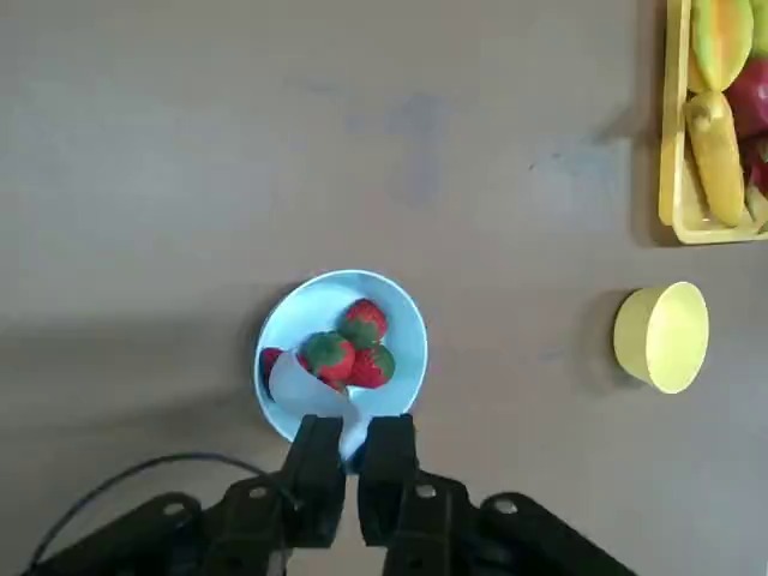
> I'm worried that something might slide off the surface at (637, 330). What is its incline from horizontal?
72 degrees
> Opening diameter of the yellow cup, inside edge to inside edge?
11.1 cm
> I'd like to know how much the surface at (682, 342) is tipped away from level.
40 degrees
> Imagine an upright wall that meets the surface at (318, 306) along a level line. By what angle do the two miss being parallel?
84 degrees
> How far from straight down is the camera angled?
29 degrees
